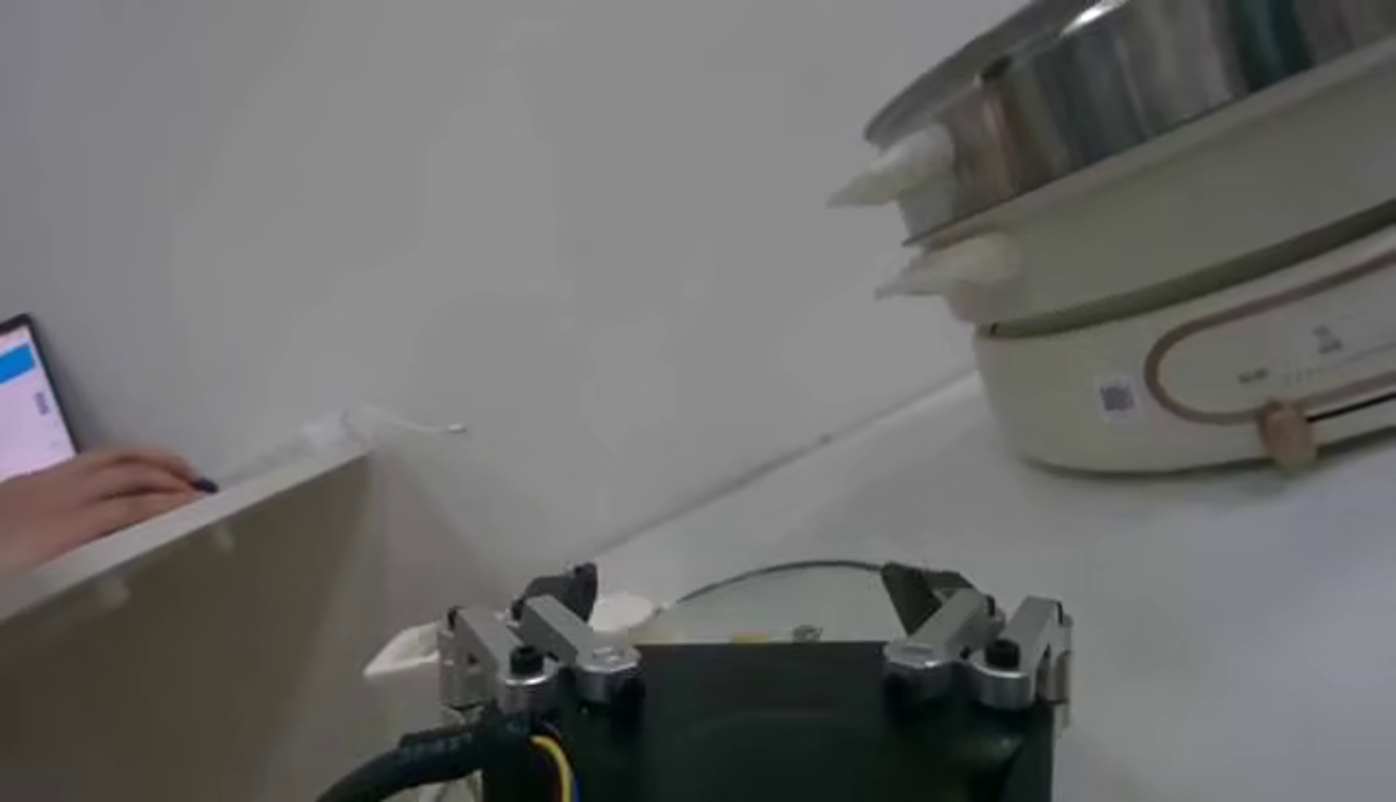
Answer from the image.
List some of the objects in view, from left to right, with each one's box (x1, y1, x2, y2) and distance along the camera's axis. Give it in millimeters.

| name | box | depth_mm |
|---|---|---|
| laptop | [0, 314, 76, 482] | 768 |
| white electric cooking pot | [835, 0, 1396, 471] | 297 |

